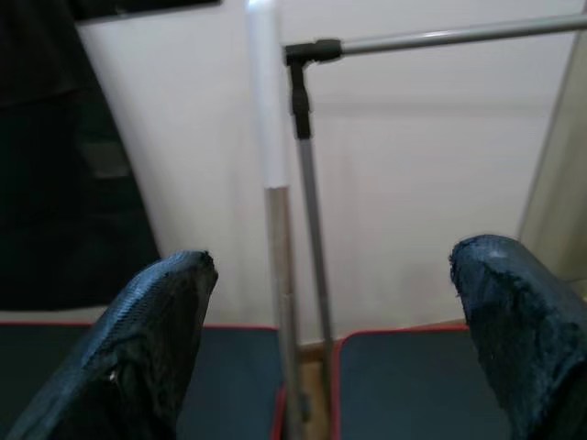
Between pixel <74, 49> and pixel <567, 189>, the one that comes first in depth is pixel <74, 49>.
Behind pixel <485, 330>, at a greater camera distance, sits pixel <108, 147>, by 502 mm.
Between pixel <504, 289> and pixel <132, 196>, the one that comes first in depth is pixel <504, 289>.
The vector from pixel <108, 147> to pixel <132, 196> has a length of 92 mm.
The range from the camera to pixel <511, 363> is 75 mm.
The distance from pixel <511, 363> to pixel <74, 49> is 611 mm.
